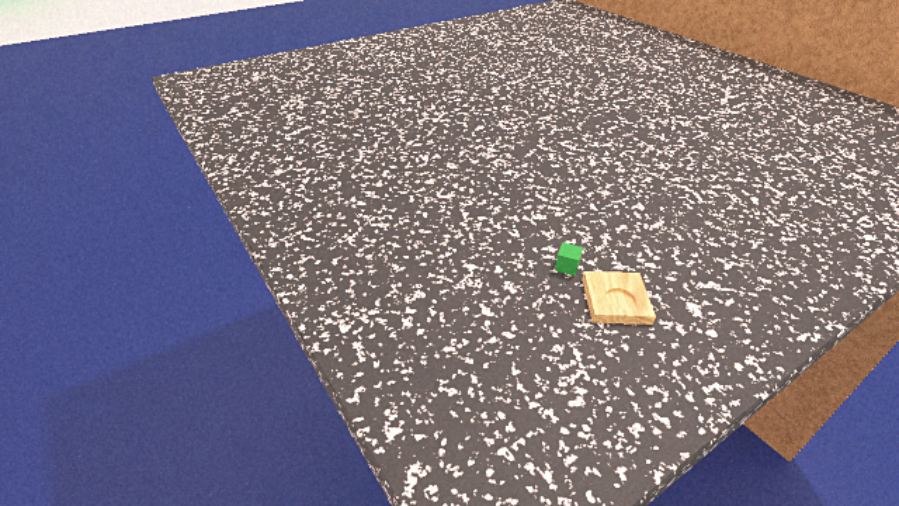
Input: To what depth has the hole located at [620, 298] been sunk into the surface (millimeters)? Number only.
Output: 4
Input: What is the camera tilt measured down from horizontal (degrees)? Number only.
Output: 40
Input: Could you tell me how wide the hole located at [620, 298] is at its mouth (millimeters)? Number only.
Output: 29
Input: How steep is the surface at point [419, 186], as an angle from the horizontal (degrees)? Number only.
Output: 0
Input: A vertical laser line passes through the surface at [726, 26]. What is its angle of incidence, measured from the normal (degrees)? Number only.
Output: 90
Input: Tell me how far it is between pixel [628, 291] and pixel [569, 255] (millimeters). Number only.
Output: 69
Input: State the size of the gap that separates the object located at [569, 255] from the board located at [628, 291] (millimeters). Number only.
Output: 8
